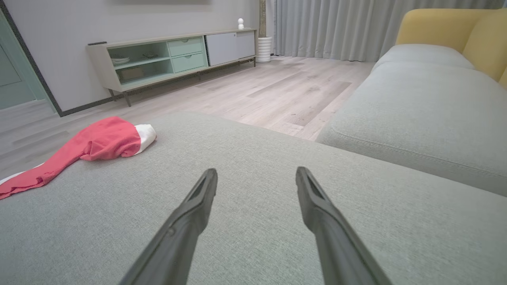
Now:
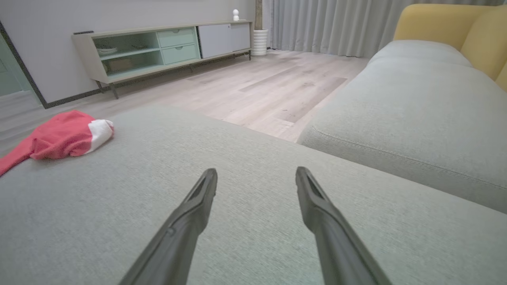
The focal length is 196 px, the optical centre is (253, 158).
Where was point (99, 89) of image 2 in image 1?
[112, 97]
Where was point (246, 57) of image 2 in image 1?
[251, 63]
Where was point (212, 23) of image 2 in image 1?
[219, 32]
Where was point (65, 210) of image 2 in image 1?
[133, 201]
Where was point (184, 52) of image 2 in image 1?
[193, 60]
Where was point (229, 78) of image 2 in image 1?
[237, 85]
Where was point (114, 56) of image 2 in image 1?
[127, 65]
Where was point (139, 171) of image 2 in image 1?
[190, 168]
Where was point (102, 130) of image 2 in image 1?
[149, 134]
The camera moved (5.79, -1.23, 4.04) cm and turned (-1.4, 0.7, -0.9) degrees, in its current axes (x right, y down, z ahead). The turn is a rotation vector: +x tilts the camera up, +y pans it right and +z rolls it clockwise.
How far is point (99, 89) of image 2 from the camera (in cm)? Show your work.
Match in image 1: (112, 97)
Lens distortion: small
With the camera's turn undone = (112, 97) rotated by (1.4, -0.7, 0.9) degrees = (108, 89)
Shift in x = 108 - 99 = 9 px, too small to triangulate
Depth by eye: about 181.1 cm
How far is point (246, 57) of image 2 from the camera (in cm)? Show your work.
Match in image 1: (251, 63)
Lens distortion: small
With the camera's turn undone = (251, 63) rotated by (1.4, -0.7, 0.9) degrees = (250, 57)
Shift in x = 250 - 246 = 4 px, too small to triangulate
Depth by eye: about 299.5 cm
